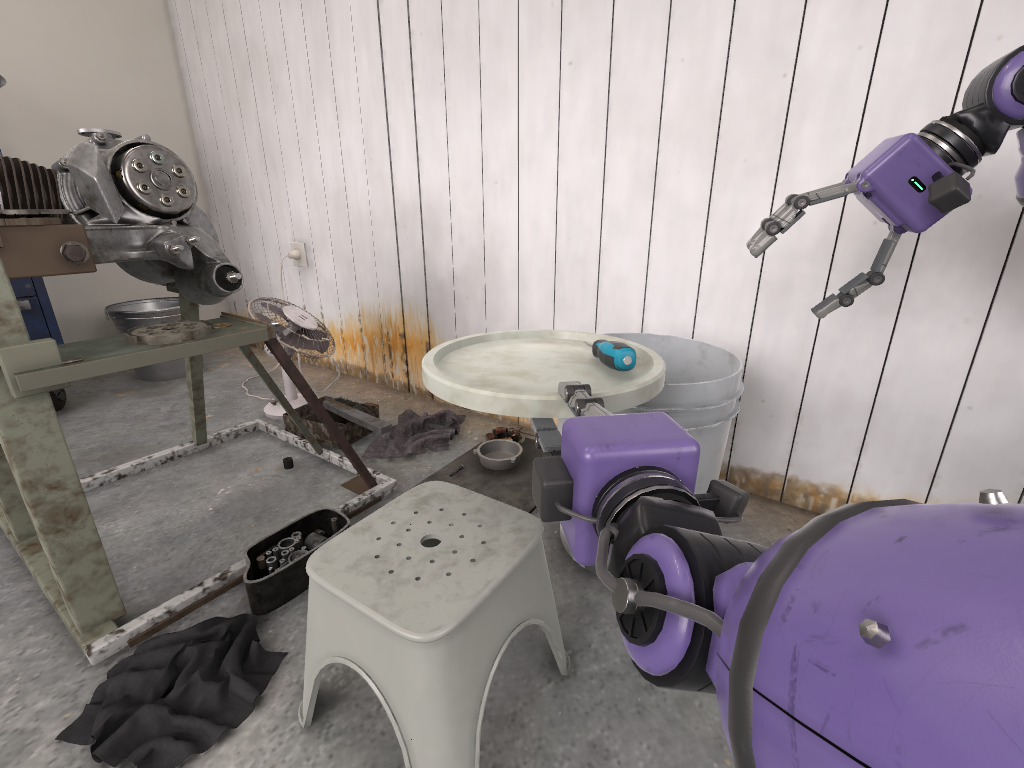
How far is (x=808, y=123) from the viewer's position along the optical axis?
31.63 inches

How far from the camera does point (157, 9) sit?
5.821 feet

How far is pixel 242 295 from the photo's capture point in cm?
207.4

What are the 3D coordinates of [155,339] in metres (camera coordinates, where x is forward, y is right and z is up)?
(0.658, -0.483, 0.060)

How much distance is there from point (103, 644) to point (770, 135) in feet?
4.189

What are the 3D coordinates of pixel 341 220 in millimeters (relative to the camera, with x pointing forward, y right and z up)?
(1561, -548, 526)

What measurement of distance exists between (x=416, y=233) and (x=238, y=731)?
3.839 feet

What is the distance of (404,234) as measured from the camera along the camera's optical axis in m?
1.414

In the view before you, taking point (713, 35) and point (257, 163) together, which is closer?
point (713, 35)

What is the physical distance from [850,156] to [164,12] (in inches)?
91.22

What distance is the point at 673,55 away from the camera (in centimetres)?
88.9

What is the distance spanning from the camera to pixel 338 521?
87.8 cm

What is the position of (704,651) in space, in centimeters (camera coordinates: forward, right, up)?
(19.6, 7.8, -10.8)

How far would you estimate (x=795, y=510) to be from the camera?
975 mm

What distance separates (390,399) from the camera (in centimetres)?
155.2

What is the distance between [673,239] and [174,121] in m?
2.002

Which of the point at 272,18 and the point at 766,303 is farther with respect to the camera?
the point at 272,18

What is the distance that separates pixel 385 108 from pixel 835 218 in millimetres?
1127

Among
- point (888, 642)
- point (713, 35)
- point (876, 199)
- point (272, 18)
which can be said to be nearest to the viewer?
point (888, 642)

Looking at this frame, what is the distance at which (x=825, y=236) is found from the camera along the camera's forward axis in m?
0.833

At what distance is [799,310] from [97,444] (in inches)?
65.81

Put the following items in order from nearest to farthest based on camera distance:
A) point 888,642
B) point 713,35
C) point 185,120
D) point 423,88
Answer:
1. point 888,642
2. point 713,35
3. point 423,88
4. point 185,120

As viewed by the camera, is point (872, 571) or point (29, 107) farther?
point (29, 107)
